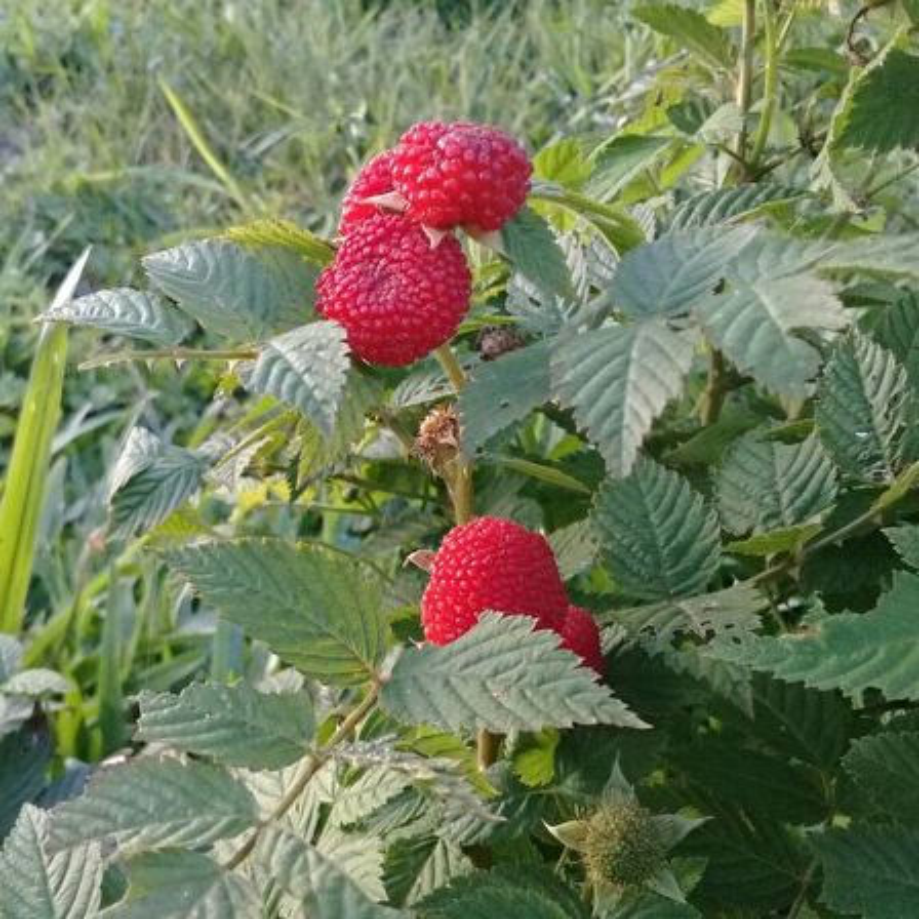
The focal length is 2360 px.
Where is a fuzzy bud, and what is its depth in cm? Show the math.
Location: (622, 846)
Edge pixels: (618, 889), (624, 801)
Size in the image = √((624 − 618)² + (889 − 801)²) = 88 px
Real size ≈ 1.4 cm
Distance = focal length × real size ÷ size in the image = 2360 × 1.4 ÷ 88 = 37.5 cm
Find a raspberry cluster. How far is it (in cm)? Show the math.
Location: (415, 236)
Edge pixels: (353, 351), (481, 126)
Size in the image = √((481 − 353)² + (351 − 126)²) = 259 px
Real size ≈ 3.9 cm
Distance = focal length × real size ÷ size in the image = 2360 × 3.9 ÷ 259 = 35.5 cm
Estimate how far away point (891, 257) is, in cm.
33.7
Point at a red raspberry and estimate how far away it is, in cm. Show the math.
Location: (394, 290)
Edge pixels: (323, 271), (466, 308)
Size in the image = √((466 − 323)² + (308 − 271)²) = 148 px
Real size ≈ 2.2 cm
Distance = focal length × real size ÷ size in the image = 2360 × 2.2 ÷ 148 = 35.1 cm
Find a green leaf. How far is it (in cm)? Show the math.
Location: (499, 684)
Edge pixels: (390, 675), (645, 725)
Size in the image = √((645 − 390)² + (725 − 675)²) = 260 px
Real size ≈ 3.8 cm
Distance = focal length × real size ÷ size in the image = 2360 × 3.8 ÷ 260 = 34.5 cm
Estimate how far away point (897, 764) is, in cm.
38.9
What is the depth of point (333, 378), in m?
0.342
